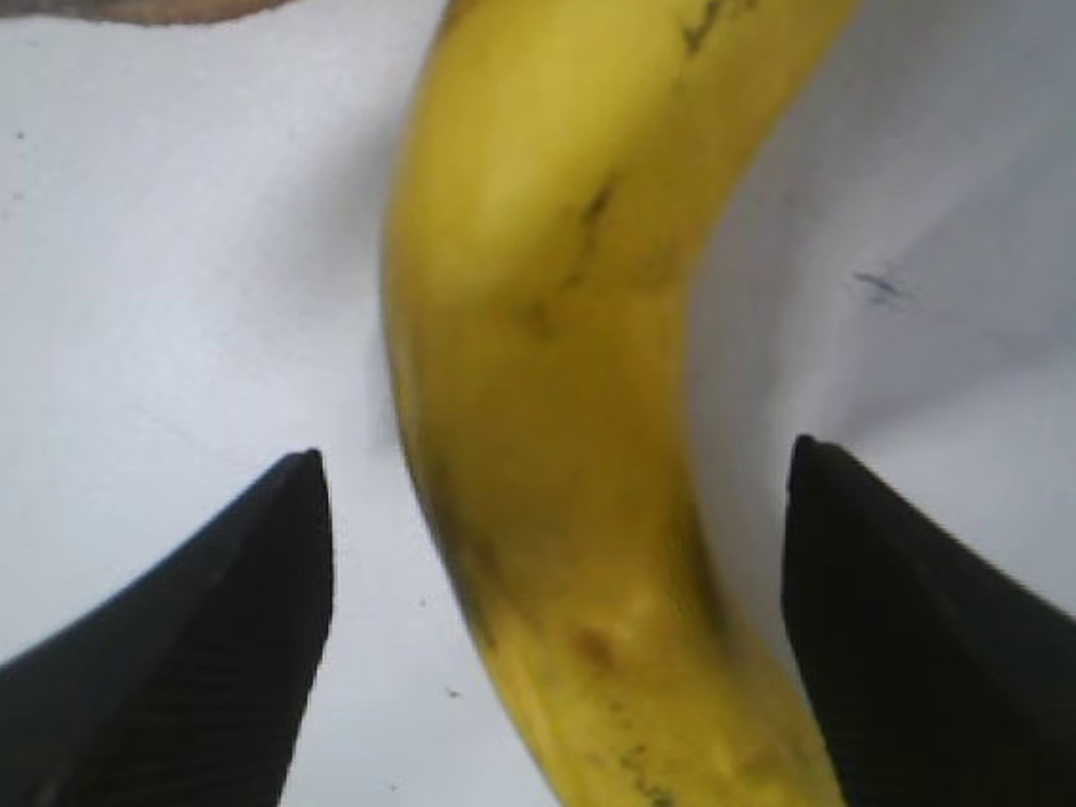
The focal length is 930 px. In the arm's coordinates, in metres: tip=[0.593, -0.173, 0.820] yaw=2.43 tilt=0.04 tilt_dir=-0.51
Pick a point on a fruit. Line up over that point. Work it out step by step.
Fruit: at (579, 371)
Spot straight below the gripper: (554, 511)
Gap right in the picture ~ 0.003 m
Gap up in the picture ~ 0.029 m
Picture right, in the arm's axes = (cos(yaw), sin(yaw)) = (cos(2.43), sin(2.43)) = (-0.757, 0.653)
Picture up, in the arm's axes = (-sin(yaw), cos(yaw)) = (-0.653, -0.757)
Move = gap right * picture right + gap up * picture up = 0.003 * (-0.757, 0.653) + 0.029 * (-0.653, -0.757) = (-0.021, -0.020) m
New position = tip + move = (0.593, -0.173) + (-0.021, -0.020) = (0.572, -0.193) m
Distance to move = sqrt((-0.021)**2 + (-0.020)**2) = 0.029 m
Already lined up (within 0.02 m)? 0.029 >= 0.02, so no
